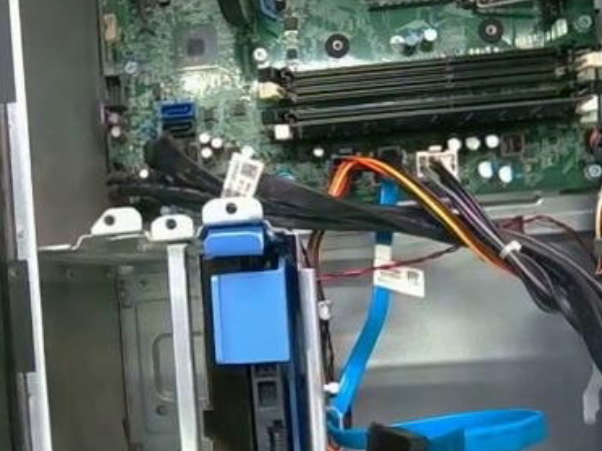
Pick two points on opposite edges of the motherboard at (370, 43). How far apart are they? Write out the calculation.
Real size ≈ 24.5 cm
Edges: (104, 43), (597, 43)
Size in the image = 597 − 104 = 493 px
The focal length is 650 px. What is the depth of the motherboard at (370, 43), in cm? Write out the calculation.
Depth = focal length × real size / size in the image = 650 × 24.5 / 493 = 32.3 cm
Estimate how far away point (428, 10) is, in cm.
31.7
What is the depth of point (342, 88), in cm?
31.4
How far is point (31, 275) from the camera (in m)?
0.181
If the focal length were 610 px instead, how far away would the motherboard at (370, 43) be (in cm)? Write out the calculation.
Depth = focal length × real size / size in the image = 610 × 24.5 / 493 = 30.3 cm
